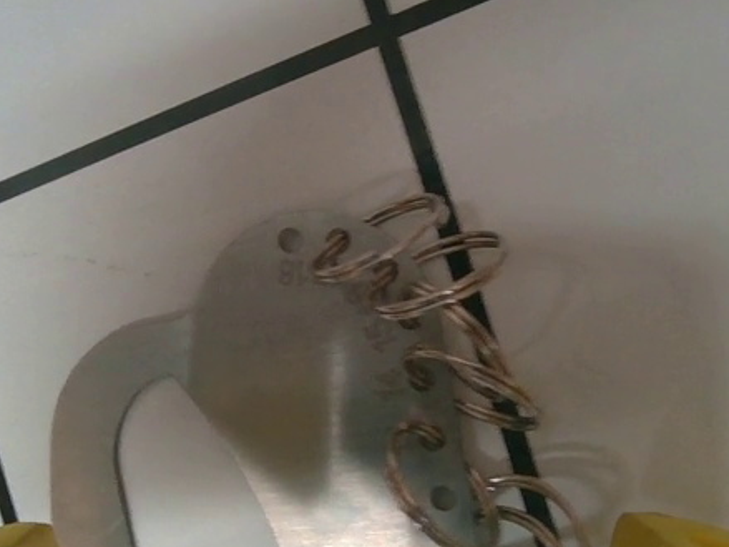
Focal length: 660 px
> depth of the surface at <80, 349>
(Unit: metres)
0.122 metres
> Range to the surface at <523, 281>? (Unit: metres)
0.109 metres
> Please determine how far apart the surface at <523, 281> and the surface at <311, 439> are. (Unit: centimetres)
4.5 centimetres
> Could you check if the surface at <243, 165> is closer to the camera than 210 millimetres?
yes
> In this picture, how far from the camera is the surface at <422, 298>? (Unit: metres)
0.112 metres
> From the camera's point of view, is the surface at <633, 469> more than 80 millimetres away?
yes
